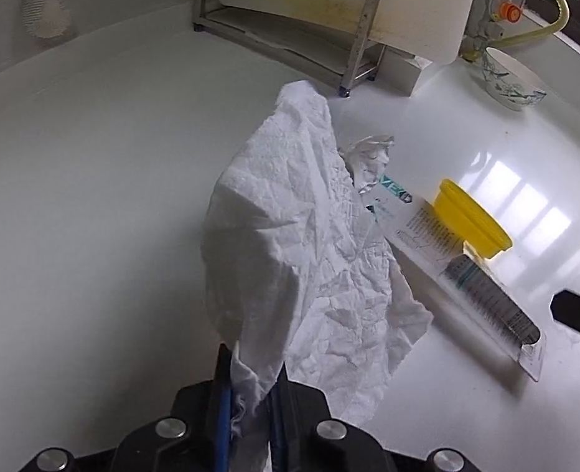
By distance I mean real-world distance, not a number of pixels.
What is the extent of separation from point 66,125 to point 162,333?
206mm

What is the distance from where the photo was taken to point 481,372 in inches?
8.37

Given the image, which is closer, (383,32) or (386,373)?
(386,373)

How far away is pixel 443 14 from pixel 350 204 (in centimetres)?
24.2

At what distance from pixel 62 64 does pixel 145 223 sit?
0.730ft

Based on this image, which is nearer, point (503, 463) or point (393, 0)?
point (503, 463)

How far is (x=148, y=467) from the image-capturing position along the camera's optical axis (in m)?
0.060

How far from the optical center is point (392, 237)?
0.239m

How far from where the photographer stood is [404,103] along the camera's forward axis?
0.402 m

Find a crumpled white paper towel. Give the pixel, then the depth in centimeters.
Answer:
[300, 241], 11.4 centimeters

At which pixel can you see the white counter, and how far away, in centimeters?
(1,278), 17.9 centimeters

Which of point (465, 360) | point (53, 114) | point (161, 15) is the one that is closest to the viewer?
point (465, 360)

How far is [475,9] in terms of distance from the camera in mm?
513

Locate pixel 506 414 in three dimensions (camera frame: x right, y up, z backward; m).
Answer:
(0.142, -0.110, -0.197)

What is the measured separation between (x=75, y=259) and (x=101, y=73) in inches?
9.09

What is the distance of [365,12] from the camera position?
30.2cm

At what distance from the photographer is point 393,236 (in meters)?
0.239

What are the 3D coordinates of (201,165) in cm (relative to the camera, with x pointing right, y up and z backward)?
(-6.4, 5.1, -26.9)

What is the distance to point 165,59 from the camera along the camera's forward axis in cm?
36.3
